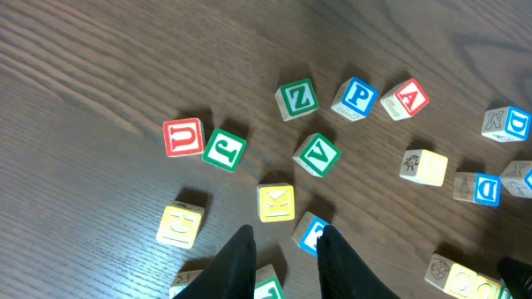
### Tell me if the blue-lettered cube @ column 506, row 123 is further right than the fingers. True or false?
True

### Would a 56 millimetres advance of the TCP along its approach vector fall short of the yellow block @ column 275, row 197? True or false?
True

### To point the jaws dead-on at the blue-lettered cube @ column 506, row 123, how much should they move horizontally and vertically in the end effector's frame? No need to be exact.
236 millimetres to the right and 44 millimetres down

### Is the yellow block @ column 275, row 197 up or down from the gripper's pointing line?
Down

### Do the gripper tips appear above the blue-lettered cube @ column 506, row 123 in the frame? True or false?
False

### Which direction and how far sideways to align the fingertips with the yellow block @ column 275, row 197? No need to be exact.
7 millimetres to the left

